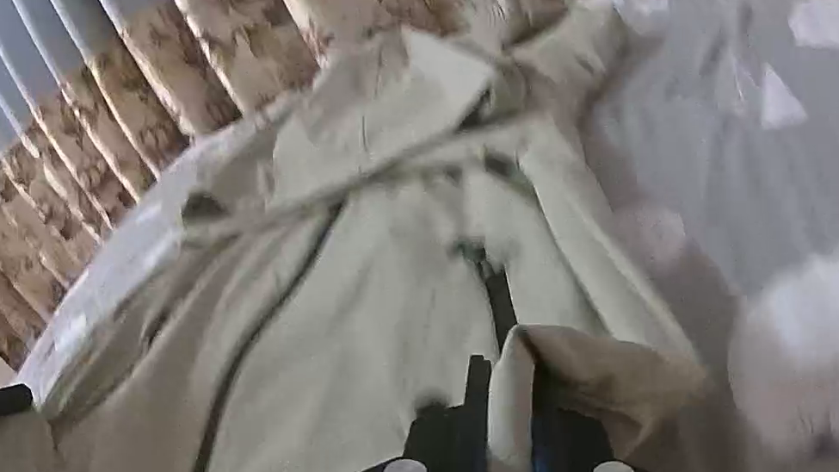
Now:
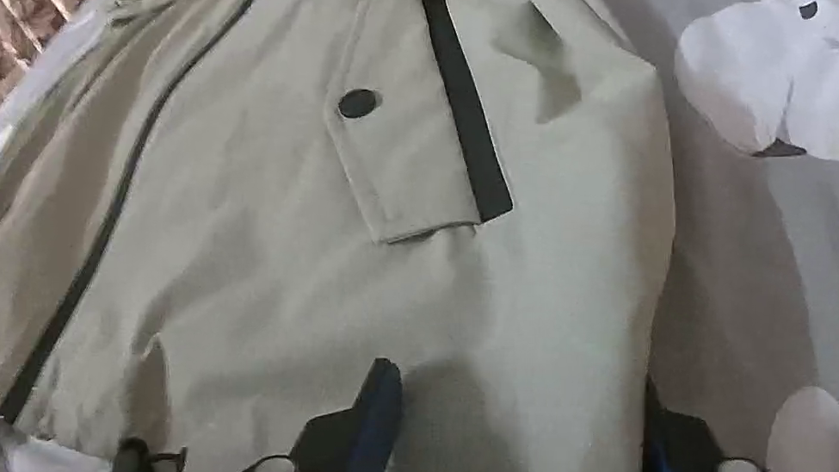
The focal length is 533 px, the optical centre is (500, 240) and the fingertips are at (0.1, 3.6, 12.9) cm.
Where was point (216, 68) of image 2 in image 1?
[290, 329]
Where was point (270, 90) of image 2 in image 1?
[346, 367]
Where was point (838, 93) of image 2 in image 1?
out of view
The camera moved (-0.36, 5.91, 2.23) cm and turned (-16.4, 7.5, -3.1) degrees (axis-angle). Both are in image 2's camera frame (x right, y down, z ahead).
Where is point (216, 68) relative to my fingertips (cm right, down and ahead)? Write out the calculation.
Match in image 1: (290, 329)
Lens distortion: too large to triangulate
Estimated depth ≈ 25.2 cm
Right of the camera ≈ -15.6 cm
Down from the camera ≈ -9.5 cm
Offset = (right, down, depth) - fingertips = (-15.6, -9.5, 25.2) - (0.1, 3.6, 12.9) = (-15.7, -13.1, 12.3) cm
Would closing now pinch that exact spot? no
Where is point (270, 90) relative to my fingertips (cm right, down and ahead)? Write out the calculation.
Match in image 1: (346, 367)
Lens distortion: too large to triangulate
Estimated depth ≈ 22.4 cm
Right of the camera ≈ -10.7 cm
Down from the camera ≈ -7.0 cm
Offset = (right, down, depth) - fingertips = (-10.7, -7.0, 22.4) - (0.1, 3.6, 12.9) = (-10.8, -10.6, 9.5) cm
Would closing now pinch that exact spot? no
